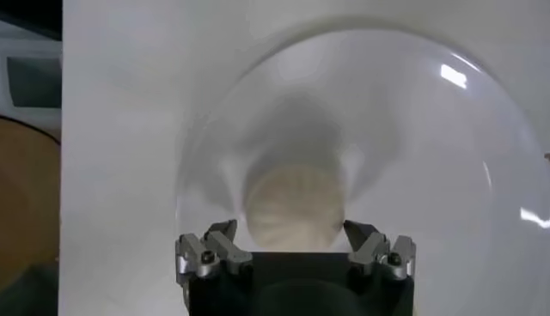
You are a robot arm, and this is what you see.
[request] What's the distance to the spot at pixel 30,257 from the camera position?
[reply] 952 mm
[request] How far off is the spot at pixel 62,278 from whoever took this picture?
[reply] 237 mm
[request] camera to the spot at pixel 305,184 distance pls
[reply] 255 mm
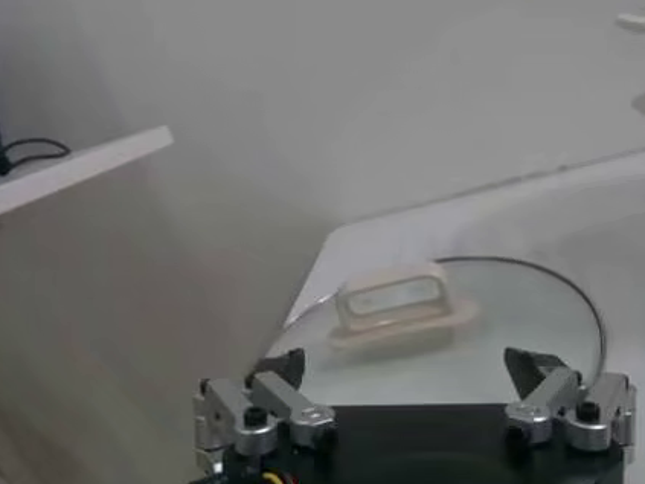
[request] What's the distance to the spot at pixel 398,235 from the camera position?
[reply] 616 mm
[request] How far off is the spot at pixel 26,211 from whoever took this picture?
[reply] 808 mm
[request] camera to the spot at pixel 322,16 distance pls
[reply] 615 mm
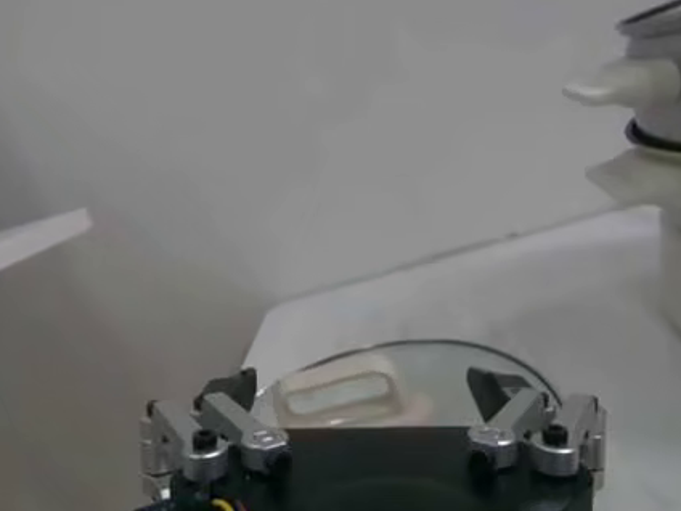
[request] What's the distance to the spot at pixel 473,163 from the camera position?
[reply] 631 mm
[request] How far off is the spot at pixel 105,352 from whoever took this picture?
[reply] 730 mm
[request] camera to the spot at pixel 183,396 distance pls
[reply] 747 mm
